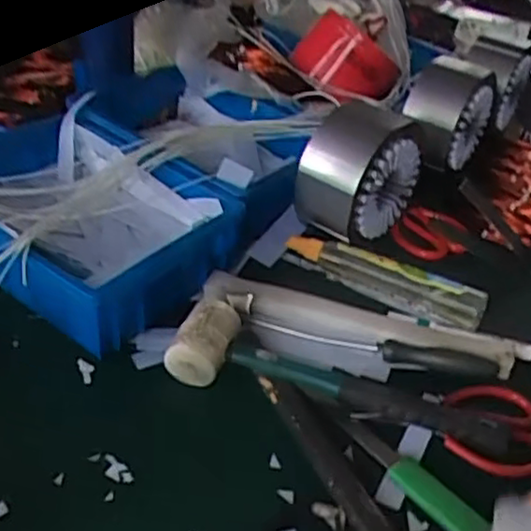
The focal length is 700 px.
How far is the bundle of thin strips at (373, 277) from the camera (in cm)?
72.9
